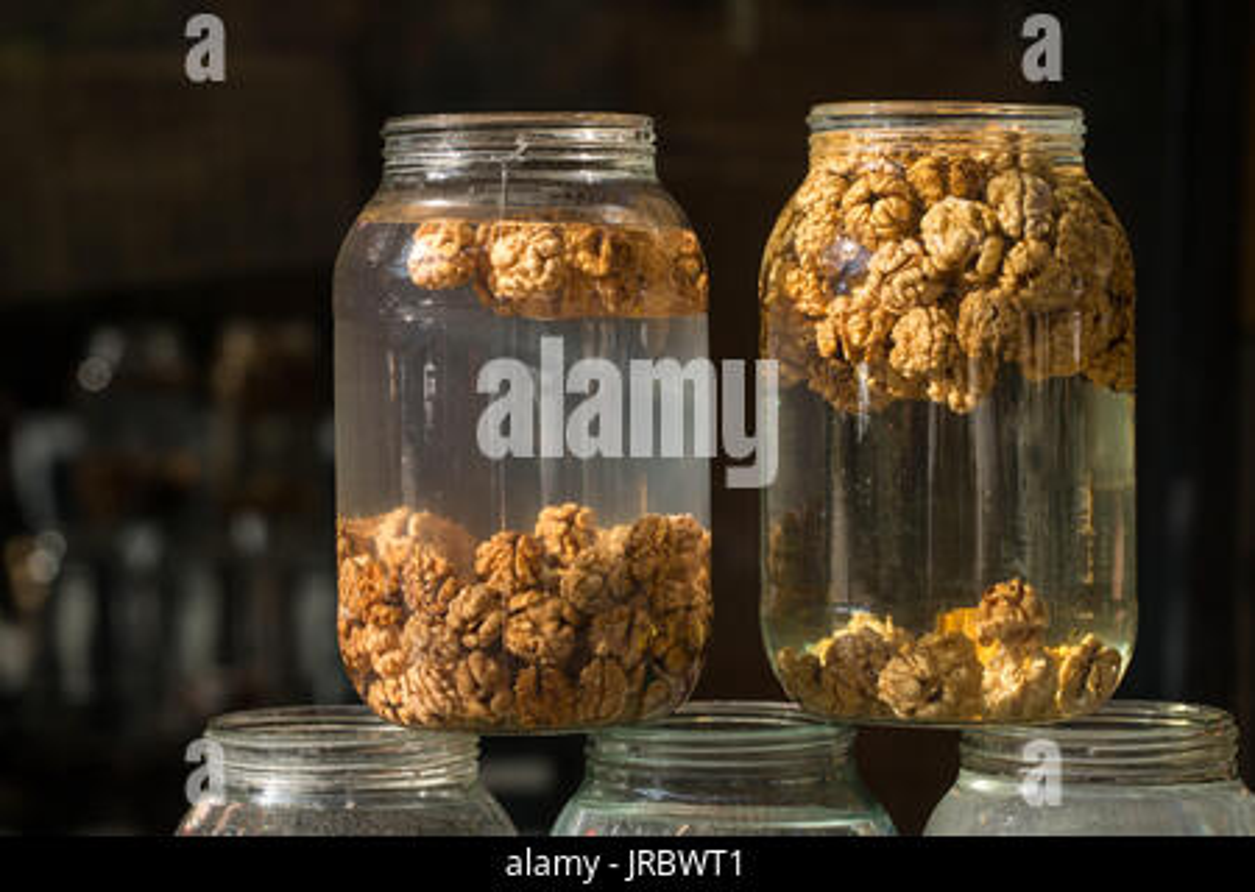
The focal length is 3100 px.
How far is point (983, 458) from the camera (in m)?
1.257
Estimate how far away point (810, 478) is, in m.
1.287
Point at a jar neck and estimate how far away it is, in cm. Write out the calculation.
Pixel: (1114, 745)
Opposite edges: (960, 751), (1236, 742)
Apparent size = √((1236 - 960)² + (751 - 742)²) = 276 px
Actual size ≈ 11.0 cm
Distance = focal length × actual size / apparent size = 3100 × 11.0 / 276 = 123.6 cm
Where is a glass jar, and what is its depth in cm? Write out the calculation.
Pixel: (952, 422)
Opposite edges: (946, 104), (952, 723)
Apparent size = √((952 - 946)² + (723 - 104)²) = 619 px
Actual size ≈ 25.0 cm
Distance = focal length × actual size / apparent size = 3100 × 25.0 / 619 = 125.2 cm
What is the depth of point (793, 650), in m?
1.284
